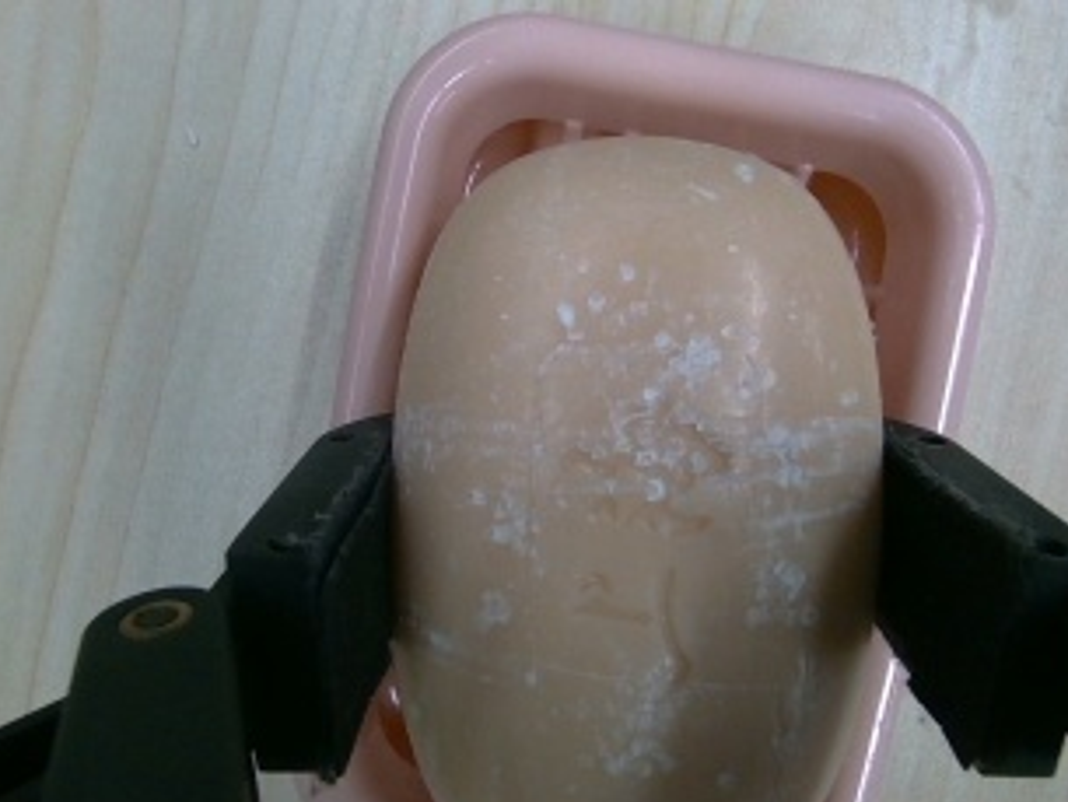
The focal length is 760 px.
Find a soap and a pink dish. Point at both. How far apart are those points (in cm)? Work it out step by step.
Soap: at (639, 386), depth ≈ 7.4 cm
Pink dish: at (530, 82), depth ≈ 10.9 cm
Offset across the image ≈ 4.7 cm
Depth offset = 10.9 - 7.4 = 3.5 cm
Distance = √(offset across the image² + depth offset²) = √(4.7² + 3.5²) = 5.9 cm
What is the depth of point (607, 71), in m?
0.11
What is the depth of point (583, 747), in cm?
7.5
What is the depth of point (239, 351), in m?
0.13
